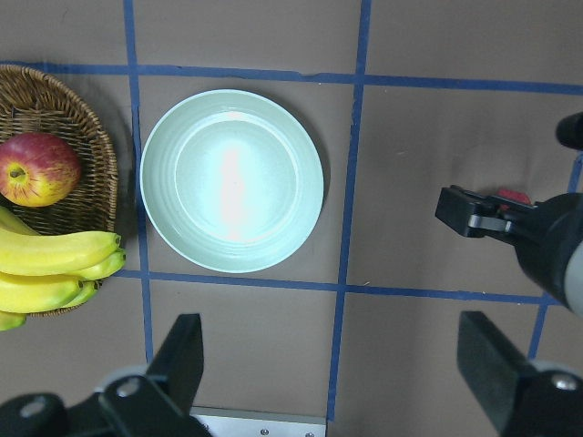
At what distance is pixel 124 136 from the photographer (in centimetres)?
47.1

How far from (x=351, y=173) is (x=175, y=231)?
0.207m

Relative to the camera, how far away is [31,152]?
0.413m

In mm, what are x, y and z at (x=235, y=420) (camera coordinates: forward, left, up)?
(566, 84, -270)

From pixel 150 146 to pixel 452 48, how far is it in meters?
0.324

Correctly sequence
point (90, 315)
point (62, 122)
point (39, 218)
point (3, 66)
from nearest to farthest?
point (3, 66) < point (62, 122) < point (39, 218) < point (90, 315)

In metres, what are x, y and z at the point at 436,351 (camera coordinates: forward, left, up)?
(0.530, -0.171, -0.167)

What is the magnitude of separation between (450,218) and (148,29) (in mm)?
353

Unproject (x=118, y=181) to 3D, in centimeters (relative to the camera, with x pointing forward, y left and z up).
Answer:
(48.7, 20.6, 4.1)

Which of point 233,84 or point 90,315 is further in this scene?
point 90,315

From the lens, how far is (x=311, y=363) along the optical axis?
1.786ft

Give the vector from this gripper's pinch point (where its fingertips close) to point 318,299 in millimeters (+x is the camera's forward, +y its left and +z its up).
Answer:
(358, -12, -61)

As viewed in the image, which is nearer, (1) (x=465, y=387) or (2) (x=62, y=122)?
(2) (x=62, y=122)

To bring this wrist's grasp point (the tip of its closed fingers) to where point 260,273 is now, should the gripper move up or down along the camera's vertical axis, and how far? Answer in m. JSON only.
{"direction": "down", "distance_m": 0.029}

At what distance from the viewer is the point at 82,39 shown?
444 mm

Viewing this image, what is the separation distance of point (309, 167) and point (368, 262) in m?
0.135

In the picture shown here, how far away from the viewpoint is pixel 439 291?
50.6 centimetres

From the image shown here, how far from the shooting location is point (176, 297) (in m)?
0.527

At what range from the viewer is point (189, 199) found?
0.480 metres

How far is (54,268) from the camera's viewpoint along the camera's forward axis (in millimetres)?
414

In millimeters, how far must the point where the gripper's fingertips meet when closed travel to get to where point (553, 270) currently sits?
180

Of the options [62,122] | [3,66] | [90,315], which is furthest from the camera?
[90,315]

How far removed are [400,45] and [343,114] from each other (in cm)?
8.7

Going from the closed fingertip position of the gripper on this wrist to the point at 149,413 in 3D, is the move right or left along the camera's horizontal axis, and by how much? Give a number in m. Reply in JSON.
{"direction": "left", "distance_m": 0.043}

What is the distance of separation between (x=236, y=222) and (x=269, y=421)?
27.9 centimetres

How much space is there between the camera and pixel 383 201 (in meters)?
0.478

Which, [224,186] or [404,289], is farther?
[404,289]
